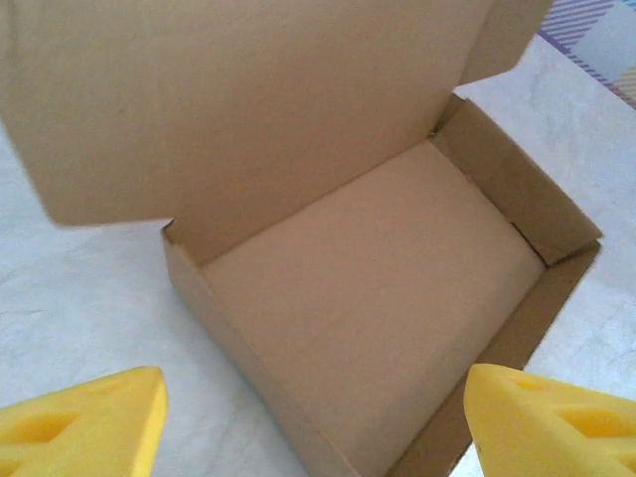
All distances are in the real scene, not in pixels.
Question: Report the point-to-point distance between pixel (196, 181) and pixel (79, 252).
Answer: 9.9 cm

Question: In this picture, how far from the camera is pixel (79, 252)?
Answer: 22.1 cm

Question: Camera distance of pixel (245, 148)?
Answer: 18.5 cm

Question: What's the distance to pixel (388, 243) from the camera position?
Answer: 29.9 cm

